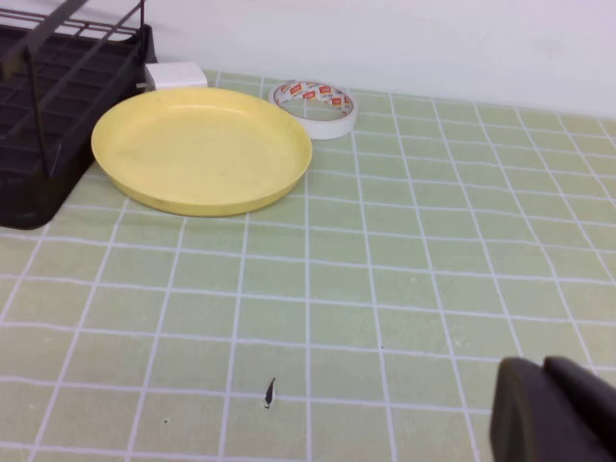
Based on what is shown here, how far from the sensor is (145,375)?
1.170 feet

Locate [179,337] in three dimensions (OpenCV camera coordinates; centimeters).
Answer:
(-8.2, 6.1, 38.1)

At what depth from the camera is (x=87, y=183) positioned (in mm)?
484

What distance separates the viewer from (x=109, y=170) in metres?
0.48

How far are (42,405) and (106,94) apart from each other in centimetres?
29.9

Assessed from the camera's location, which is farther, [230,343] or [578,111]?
[578,111]

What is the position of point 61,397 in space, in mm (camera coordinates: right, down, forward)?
(-141, 88, 340)

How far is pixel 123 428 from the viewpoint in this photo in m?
0.33

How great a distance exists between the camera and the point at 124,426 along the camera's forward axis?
33.1cm

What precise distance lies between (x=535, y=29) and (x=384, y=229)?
33.3cm

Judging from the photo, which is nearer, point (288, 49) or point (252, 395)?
point (252, 395)

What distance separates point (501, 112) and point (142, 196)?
43.8cm

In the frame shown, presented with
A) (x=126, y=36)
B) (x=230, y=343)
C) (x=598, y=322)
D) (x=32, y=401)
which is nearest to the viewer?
(x=32, y=401)

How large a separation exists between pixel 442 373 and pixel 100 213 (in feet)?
0.93

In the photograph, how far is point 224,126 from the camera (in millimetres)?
578

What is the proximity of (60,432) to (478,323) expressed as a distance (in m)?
0.28

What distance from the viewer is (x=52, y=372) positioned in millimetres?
350

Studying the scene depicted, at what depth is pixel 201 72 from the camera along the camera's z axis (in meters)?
0.61

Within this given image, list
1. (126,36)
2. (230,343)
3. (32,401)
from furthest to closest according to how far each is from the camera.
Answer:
(126,36), (230,343), (32,401)

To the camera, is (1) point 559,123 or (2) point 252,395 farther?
(1) point 559,123

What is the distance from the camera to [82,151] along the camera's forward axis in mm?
489

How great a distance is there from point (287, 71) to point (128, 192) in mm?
292

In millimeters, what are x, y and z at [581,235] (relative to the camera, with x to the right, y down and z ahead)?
(246, -8, 526)
